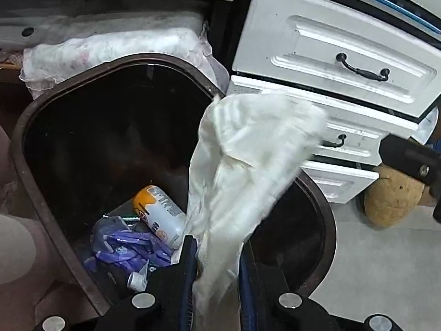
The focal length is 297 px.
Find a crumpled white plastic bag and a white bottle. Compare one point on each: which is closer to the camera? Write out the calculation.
Crumpled white plastic bag: at (247, 169), depth ≈ 10.8 cm
White bottle: at (158, 214), depth ≈ 47.7 cm
Compare the depths: 10.8 < 47.7
Closer: crumpled white plastic bag
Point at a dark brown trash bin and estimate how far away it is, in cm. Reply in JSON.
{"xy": [26, 130], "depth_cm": 23.4}
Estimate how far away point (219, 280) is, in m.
0.102
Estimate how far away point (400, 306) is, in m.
0.752
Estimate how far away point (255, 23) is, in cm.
39.8
